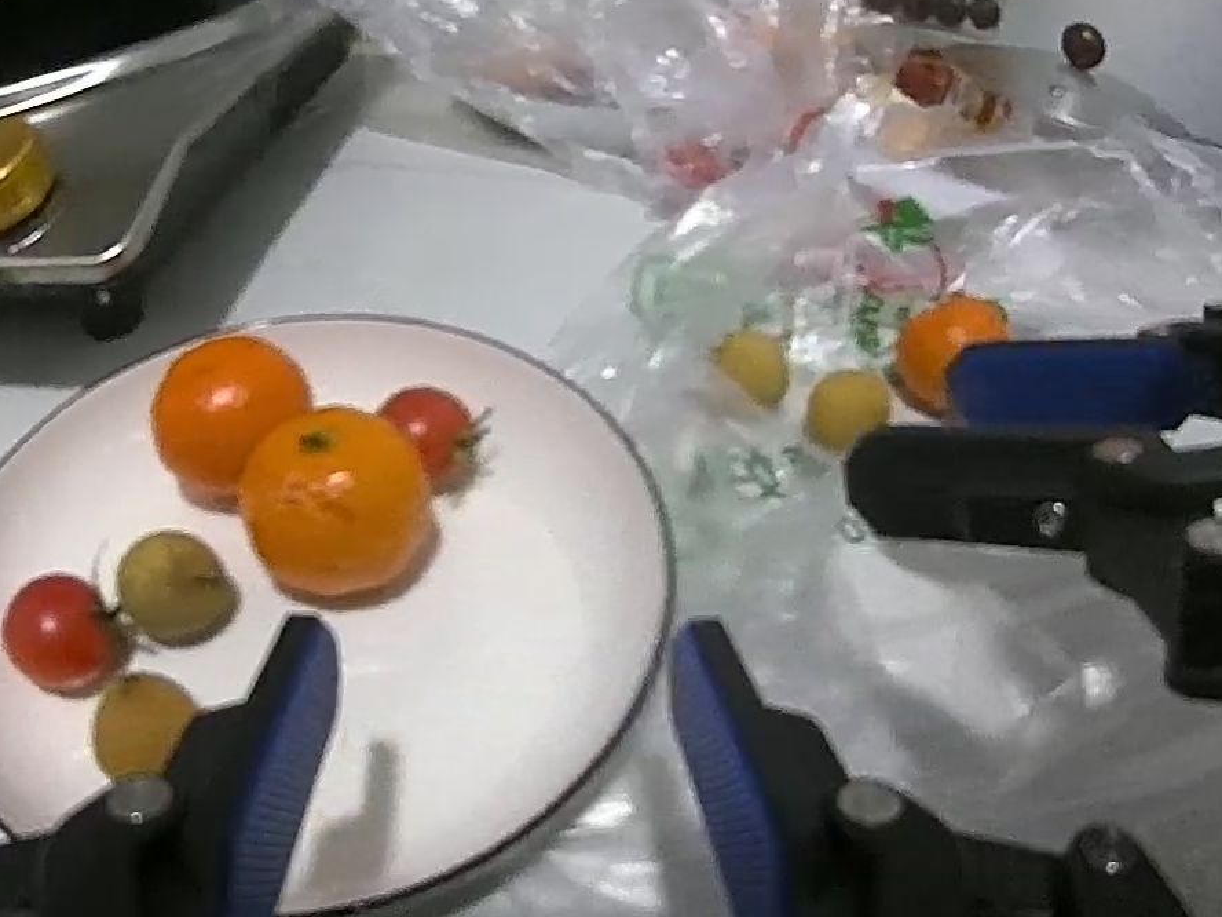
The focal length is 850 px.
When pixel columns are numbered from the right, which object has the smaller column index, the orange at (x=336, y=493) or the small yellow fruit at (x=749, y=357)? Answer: the small yellow fruit
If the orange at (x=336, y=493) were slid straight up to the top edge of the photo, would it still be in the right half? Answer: no
